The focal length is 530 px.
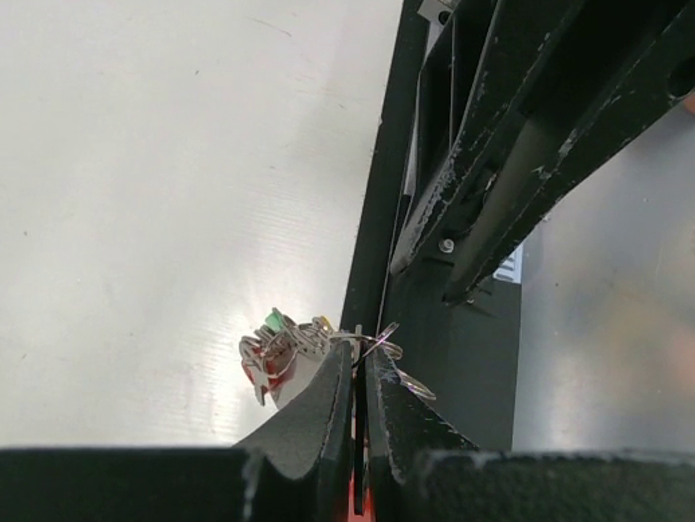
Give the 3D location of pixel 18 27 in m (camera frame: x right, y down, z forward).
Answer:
(-0.289, -0.204, 0.481)

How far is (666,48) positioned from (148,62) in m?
0.475

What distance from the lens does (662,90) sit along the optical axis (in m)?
0.126

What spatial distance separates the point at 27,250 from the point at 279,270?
19.4 centimetres

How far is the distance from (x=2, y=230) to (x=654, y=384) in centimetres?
58.5

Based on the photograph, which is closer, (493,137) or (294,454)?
(294,454)

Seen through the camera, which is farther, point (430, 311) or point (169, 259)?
point (430, 311)

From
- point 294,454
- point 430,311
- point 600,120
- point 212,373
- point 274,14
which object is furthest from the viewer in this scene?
point 274,14

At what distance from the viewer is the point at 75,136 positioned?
0.455 m

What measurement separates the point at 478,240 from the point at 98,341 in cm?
34.1

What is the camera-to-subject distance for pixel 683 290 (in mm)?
540

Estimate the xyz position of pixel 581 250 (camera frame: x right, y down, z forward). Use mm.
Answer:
(239, -11, 529)

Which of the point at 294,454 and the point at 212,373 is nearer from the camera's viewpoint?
the point at 294,454

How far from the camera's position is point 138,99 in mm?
482

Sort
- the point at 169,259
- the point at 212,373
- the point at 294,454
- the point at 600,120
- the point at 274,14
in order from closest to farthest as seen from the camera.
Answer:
the point at 294,454
the point at 600,120
the point at 212,373
the point at 169,259
the point at 274,14

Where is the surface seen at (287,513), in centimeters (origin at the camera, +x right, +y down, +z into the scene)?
(-0.5, 2.3, 4.6)

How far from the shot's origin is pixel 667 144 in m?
0.615

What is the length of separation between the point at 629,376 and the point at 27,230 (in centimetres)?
54.2

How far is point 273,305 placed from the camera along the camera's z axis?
0.438 metres

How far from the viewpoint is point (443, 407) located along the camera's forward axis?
0.432 metres

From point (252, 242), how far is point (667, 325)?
41.9 cm

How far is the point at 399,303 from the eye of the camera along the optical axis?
1.510ft

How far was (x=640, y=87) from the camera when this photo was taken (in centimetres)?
12.5
